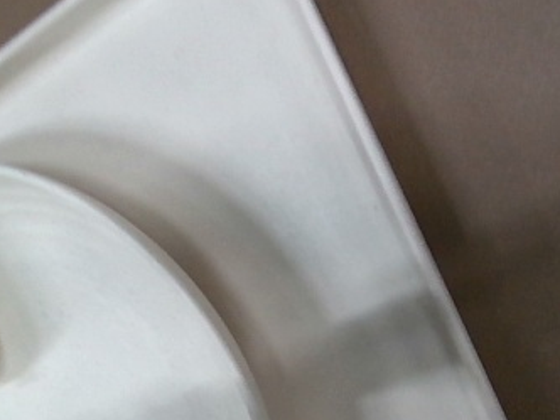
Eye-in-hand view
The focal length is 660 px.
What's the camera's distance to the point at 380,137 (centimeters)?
I'd estimate 17.7 centimeters.
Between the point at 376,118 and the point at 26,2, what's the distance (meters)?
I get 0.123 meters.
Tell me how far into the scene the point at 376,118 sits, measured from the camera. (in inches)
Somewhere near 6.9 inches.
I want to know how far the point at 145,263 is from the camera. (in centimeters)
That's 20.7 centimeters.
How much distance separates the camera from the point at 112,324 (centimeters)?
It's roughly 22.0 centimeters from the lens.
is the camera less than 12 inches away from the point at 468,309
yes
